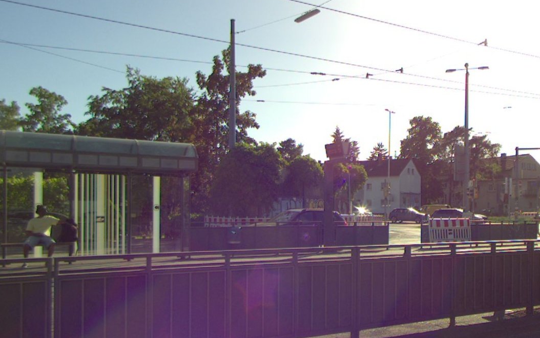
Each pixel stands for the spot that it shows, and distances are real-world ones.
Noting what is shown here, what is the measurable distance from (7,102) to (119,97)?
35.2 ft

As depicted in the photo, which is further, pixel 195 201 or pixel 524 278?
pixel 195 201

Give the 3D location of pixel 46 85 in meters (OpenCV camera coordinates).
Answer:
(-18.12, -6.40, 44.11)

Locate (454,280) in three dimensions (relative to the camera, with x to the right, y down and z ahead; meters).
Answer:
(2.25, 1.30, 5.89)

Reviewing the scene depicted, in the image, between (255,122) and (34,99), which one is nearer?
(255,122)

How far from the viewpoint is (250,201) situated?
83.1 feet

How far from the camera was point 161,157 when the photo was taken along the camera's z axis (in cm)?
1268

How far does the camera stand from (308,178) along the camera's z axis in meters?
28.1

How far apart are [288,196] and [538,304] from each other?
2071 centimetres

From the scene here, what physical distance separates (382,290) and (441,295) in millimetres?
853

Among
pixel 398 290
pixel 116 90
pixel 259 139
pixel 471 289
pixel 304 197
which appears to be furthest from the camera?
pixel 116 90

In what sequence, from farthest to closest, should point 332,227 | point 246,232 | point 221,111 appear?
point 221,111 → point 332,227 → point 246,232

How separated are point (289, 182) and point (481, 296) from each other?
2134 centimetres

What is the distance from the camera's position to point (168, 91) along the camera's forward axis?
172 feet

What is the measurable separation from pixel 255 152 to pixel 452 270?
768 inches

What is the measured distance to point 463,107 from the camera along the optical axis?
39073mm

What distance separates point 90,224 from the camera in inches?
516

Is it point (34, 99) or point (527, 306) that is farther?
point (34, 99)

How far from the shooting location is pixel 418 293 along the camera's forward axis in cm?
558

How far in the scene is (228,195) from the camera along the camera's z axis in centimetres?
2505

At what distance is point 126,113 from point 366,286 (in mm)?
51940

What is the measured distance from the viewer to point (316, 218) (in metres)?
16.1

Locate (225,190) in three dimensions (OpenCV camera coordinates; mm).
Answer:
(-2108, 1035, 24957)
